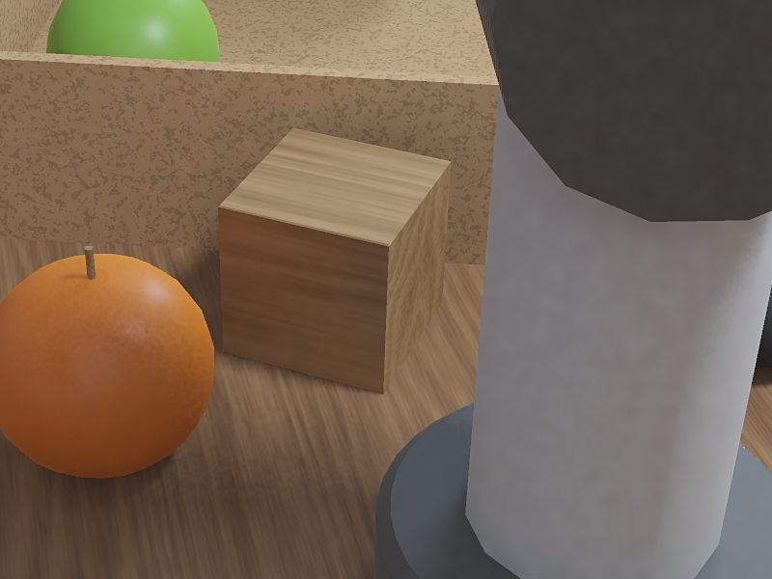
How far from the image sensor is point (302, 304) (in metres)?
0.502

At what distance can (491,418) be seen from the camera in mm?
378

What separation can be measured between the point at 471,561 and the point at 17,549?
13.7cm

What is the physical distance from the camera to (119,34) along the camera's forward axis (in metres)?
0.586

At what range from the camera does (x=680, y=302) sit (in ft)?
1.100

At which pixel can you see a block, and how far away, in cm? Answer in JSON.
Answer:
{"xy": [333, 258], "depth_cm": 48.7}

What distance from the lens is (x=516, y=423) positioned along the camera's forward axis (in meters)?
0.369

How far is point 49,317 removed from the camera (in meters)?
0.437

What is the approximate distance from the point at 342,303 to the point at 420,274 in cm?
3.6

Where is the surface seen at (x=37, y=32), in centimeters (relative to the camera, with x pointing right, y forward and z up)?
(-16.5, 72.3, 12.1)

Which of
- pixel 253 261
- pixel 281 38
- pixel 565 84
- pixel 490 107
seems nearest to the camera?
pixel 565 84

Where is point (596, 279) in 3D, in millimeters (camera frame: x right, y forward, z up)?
(46, 334, 2)

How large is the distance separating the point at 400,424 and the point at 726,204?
21.1 centimetres

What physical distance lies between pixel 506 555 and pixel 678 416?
0.216 feet

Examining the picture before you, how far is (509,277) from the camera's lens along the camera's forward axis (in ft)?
1.153

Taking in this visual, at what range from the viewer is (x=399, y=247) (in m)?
0.488

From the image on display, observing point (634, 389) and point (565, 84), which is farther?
point (634, 389)

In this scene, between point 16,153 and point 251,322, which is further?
point 16,153
